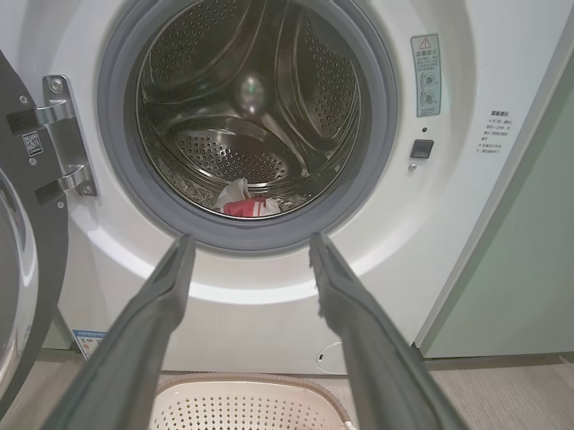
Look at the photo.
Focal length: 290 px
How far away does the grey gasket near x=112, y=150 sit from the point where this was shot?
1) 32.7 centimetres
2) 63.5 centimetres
1
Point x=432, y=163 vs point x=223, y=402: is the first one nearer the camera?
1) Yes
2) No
1
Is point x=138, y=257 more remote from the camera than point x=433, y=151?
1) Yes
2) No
1
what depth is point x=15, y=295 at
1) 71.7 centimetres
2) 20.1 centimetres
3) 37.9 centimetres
2
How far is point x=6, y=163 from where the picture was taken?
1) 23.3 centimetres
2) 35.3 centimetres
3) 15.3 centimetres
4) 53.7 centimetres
1
